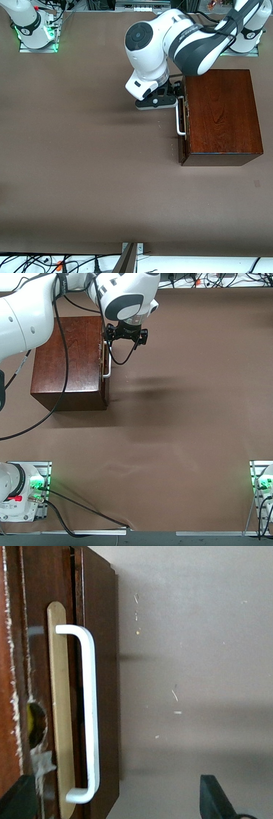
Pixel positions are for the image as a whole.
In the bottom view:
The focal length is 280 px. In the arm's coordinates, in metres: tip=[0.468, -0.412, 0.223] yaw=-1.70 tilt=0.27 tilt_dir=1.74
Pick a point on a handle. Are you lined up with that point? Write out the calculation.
Handle: pixel (89, 717)
Going straight down, the gripper lands at: (172, 693)
Offset right in the image: about -0.051 m
Offset up in the image: about 0.014 m, ignoring height (the point only appears below the landing spot because of the viewpoint)
Image right, in the arm's axes = (cos(yaw), sin(yaw)) = (cos(-1.70), sin(-1.70)) = (-0.129, -0.992)
Image up, in the arm's axes = (-sin(yaw), cos(yaw)) = (0.992, -0.129)
Move = offset right * image right + offset up * image up = -0.051 * (-0.129, -0.992) + 0.014 * (0.992, -0.129) = (0.020, 0.049) m
Goal = tip + move = (0.468, -0.412) + (0.020, 0.049) = (0.488, -0.363) m
Distance to move = sqrt(0.020^2 + 0.049^2) = 0.053 m
Lined up (within 0.02 m)? 0.053 >= 0.02, so no
